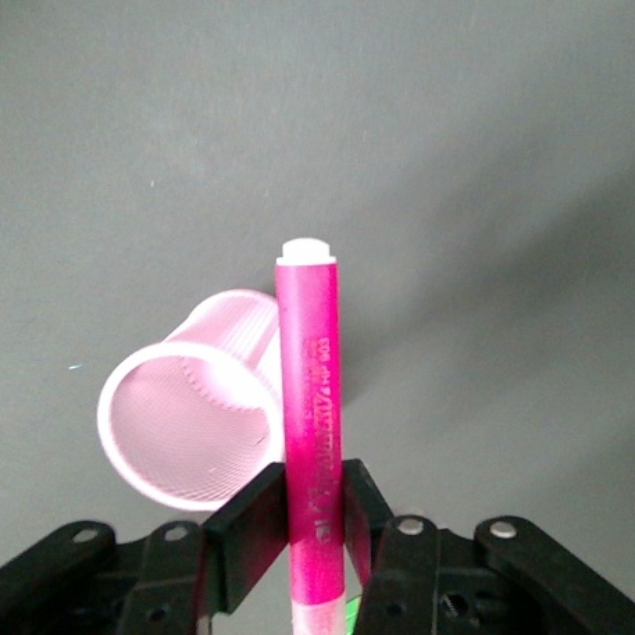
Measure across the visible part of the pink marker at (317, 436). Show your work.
True span: about 1.4 cm
Edge pixels: (285, 437), (339, 436)
Apparent span = sqrt((339 - 285)^2 + (437 - 436)^2) = 54 px
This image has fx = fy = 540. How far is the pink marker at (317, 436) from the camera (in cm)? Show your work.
Distance = focal length * true span / apparent span = 540 * 1.4 / 54 = 14.0 cm
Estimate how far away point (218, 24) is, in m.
0.286
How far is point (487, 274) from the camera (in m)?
0.316
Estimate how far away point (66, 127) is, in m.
0.309
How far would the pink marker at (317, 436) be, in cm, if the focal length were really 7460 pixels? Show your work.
Distance = focal length * true span / apparent span = 7460 * 1.4 / 54 = 193.4 cm
